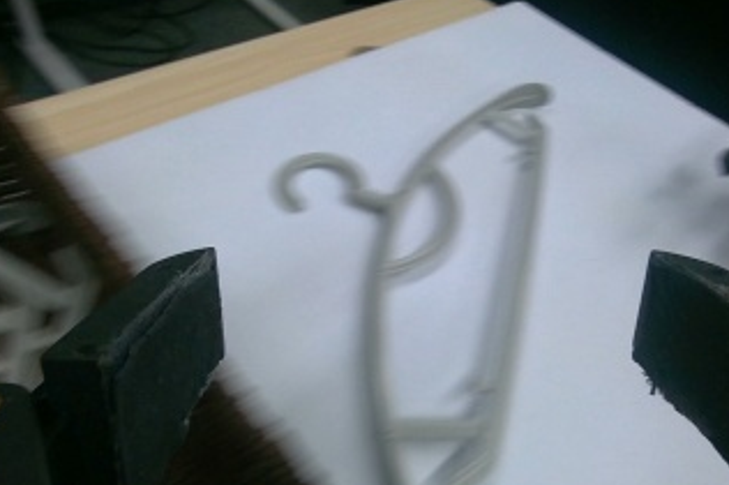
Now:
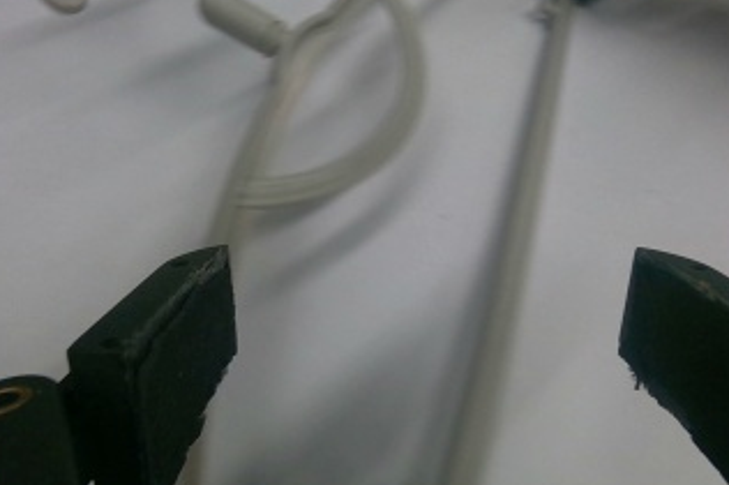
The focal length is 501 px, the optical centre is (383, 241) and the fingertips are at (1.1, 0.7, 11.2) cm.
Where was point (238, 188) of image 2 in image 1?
[376, 268]
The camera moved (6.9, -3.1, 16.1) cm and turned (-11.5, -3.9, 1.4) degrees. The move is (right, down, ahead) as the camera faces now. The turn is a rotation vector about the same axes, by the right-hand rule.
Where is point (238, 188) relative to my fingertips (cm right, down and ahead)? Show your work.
Match in image 1: (376, 268)
Lens distortion: small
With the camera's turn undone = (376, 268) rotated by (11.5, 3.9, -1.4) degrees = (410, 167)
Parallax in x = 410 - 238 = 172 px
Pixels from centre = 410 - 383 = 27 px
Depth = (focal length · move right - pixels from centre · move ahead) / parallax = (501 · 6.9 - 27 · 16.1) / 172 = (3456.9 - 434.7) / 172 = 3022.2 / 172 = 17.6 cm
Right of the camera = (x - centre x) · depth / focal length = (238 - 383) · 17.6 / 501 = -5.1 cm
Down from the camera = (y - centre y) · depth / focal length = (188 - 241) · 17.6 / 501 = -1.9 cm
Offset = (right, down, depth) - fingertips = (-5.1, -1.9, 17.6) - (1.1, 0.7, 11.2) = (-6.2, -2.6, 6.4) cm
Between the fingers? no
